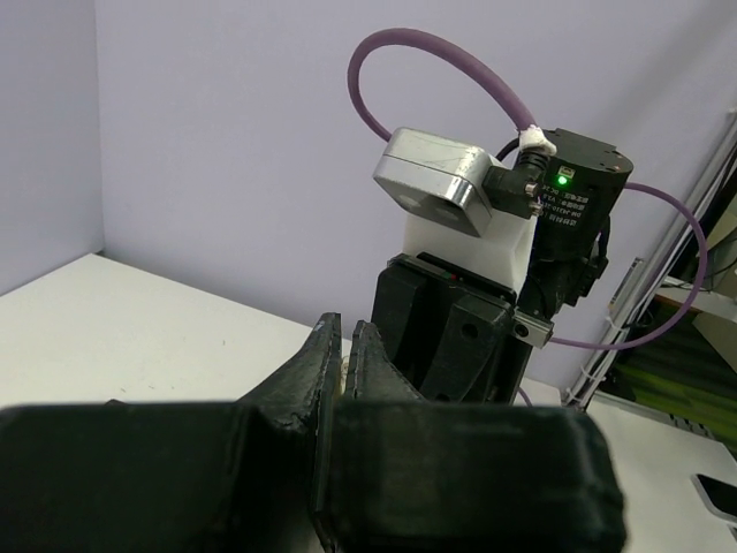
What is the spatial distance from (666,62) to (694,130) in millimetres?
105

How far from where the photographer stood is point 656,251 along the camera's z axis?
687 millimetres

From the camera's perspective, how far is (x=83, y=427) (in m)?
0.033

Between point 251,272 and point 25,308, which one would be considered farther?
point 251,272

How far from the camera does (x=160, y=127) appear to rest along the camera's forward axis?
2.658 ft

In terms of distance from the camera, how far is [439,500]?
0.098 ft

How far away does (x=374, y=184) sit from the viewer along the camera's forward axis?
2.543ft

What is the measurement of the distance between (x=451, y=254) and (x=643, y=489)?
725 mm

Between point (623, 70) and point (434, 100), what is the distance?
0.262m

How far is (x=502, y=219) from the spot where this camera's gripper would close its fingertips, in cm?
7.8

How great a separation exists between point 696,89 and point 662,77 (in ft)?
0.153

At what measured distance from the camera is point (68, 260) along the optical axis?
86.8cm

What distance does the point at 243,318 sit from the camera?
840mm

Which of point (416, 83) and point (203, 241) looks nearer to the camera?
point (416, 83)

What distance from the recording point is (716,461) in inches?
31.82

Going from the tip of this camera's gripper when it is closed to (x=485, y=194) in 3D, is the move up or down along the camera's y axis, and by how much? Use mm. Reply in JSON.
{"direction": "up", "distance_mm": 48}

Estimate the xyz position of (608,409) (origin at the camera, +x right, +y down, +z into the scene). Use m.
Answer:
(0.465, 0.250, 0.868)

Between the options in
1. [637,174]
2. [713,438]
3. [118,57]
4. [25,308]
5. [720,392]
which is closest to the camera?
[637,174]

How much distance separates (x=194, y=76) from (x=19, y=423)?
0.854 meters

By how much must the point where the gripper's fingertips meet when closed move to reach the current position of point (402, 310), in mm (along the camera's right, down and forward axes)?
(21, -4, 46)

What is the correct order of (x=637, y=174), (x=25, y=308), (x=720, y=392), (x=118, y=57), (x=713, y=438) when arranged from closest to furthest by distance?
1. (x=637, y=174)
2. (x=25, y=308)
3. (x=118, y=57)
4. (x=713, y=438)
5. (x=720, y=392)

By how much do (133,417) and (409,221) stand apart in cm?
17.9

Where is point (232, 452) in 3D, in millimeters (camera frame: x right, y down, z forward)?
(-12, 15, 41)

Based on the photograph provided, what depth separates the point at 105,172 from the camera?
0.872m

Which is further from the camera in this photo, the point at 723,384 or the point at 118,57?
the point at 723,384

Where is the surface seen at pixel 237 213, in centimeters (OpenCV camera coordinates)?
(-24.6, -12.6, 85.1)

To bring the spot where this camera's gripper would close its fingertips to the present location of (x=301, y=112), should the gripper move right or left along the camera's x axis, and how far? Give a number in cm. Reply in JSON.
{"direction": "left", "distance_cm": 10.6}
